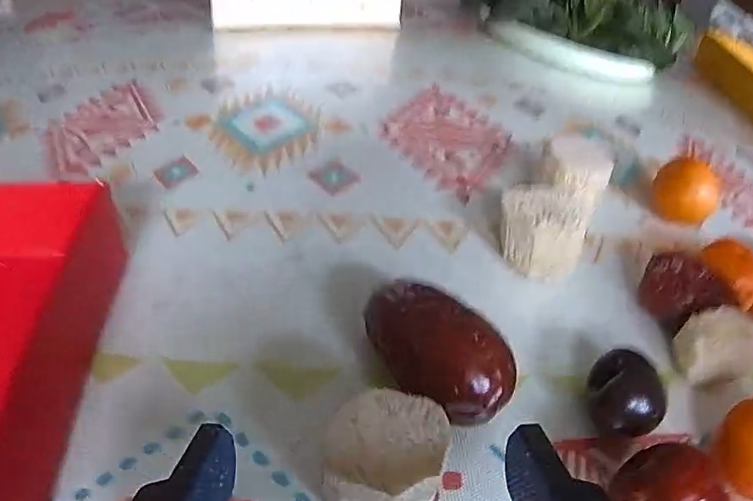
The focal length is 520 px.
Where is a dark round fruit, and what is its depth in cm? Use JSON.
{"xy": [624, 392], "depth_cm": 13.7}
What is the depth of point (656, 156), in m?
0.276
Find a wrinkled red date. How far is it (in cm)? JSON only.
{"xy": [436, 346], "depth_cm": 13.6}
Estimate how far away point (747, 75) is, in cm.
35.3
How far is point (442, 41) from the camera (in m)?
0.351
